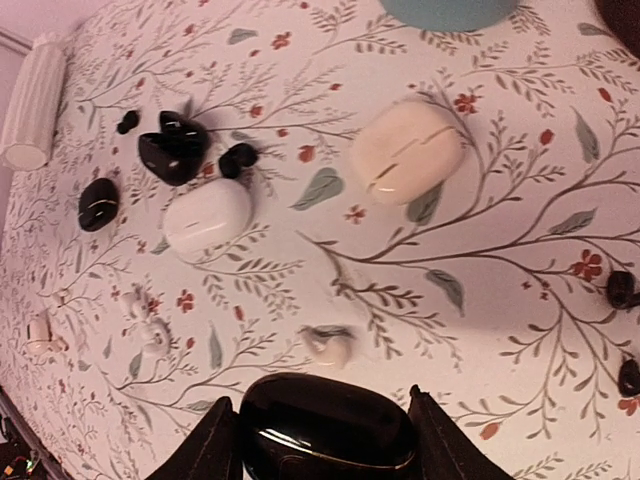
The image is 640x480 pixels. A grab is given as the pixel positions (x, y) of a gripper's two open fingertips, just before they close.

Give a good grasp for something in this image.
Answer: [[331, 400], [338, 303]]

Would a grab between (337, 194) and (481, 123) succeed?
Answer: Yes

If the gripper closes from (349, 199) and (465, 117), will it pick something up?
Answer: Yes

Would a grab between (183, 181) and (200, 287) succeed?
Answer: No

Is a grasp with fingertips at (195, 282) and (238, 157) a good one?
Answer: Yes

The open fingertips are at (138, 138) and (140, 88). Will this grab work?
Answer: No

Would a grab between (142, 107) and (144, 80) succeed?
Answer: No

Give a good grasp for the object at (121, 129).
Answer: [[129, 139], [131, 108]]

